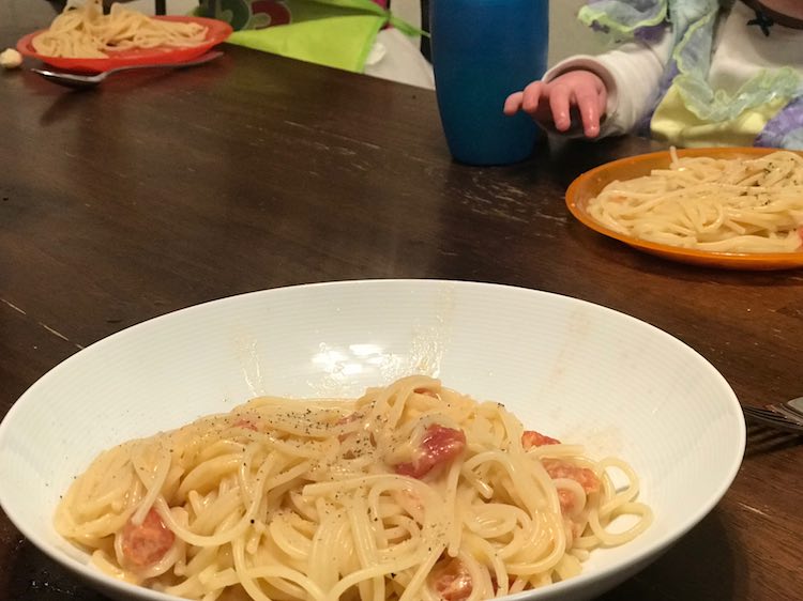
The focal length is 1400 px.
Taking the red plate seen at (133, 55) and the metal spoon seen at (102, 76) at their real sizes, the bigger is the red plate.
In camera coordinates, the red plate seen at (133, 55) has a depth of 118.7 cm.
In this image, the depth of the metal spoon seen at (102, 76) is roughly 111.8 cm.
